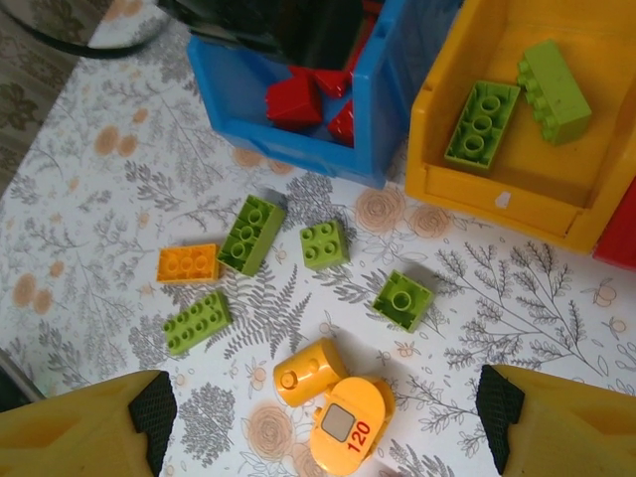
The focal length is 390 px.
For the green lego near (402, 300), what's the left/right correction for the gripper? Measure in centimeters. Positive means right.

+5.7

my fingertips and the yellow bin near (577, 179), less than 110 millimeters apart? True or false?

False.

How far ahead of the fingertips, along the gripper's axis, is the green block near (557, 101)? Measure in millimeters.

192

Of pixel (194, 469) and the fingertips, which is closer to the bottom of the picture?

Pixel (194, 469).

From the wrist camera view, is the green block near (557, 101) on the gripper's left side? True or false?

False.

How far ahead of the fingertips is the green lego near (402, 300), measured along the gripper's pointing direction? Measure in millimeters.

157

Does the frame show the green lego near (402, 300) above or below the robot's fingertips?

Above.

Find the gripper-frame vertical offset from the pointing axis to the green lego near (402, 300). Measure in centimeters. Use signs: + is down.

+8.2

